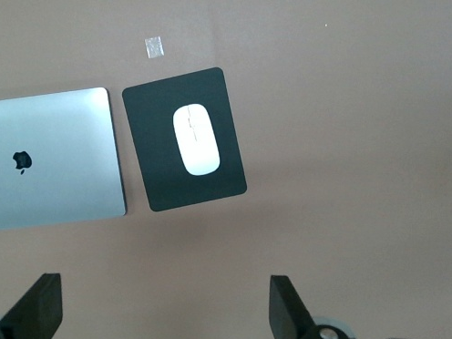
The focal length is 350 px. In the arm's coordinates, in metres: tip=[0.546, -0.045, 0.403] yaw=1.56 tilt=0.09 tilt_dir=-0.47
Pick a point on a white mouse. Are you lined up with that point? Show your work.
White mouse: pixel (192, 127)
Where the gripper would land: (192, 144)
Gap right in the image ≈ 0.001 m
Gap up in the image ≈ 0.028 m
Image right, in the arm's axes = (cos(yaw), sin(yaw)) = (cos(1.56), sin(1.56)) = (0.011, 1.000)
Image up, in the arm's axes = (-sin(yaw), cos(yaw)) = (-1.000, 0.011)
Move = gap right × image right + gap up × image up = 0.001 × (0.011, 1.000) + 0.028 × (-1.000, 0.011) = (-0.028, 0.001) m
New position = tip + move = (0.546, -0.045) + (-0.028, 0.001) = (0.518, -0.044) m
Distance to move = √((-0.028)² + 0.001²) = 0.028 m
Lined up (within 0.02 m)? 0.028 ≥ 0.02, so no
